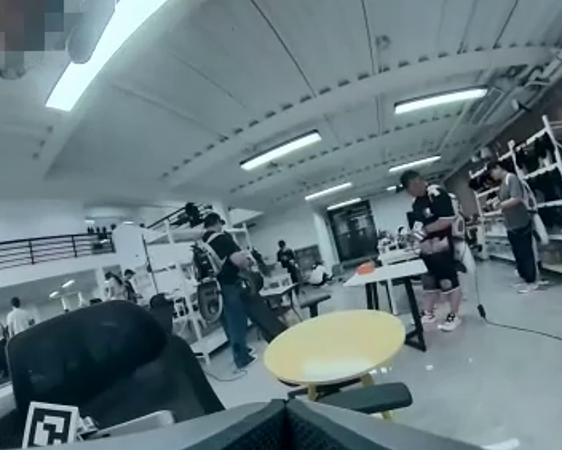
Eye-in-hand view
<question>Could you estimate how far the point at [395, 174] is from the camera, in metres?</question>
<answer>5.39 m</answer>
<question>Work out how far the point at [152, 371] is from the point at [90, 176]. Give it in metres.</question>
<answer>3.36 m</answer>
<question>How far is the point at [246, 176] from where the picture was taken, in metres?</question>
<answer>4.78 m</answer>
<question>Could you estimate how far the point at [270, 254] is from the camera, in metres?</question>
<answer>5.38 m</answer>
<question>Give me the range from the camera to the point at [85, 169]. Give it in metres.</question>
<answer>2.71 m</answer>
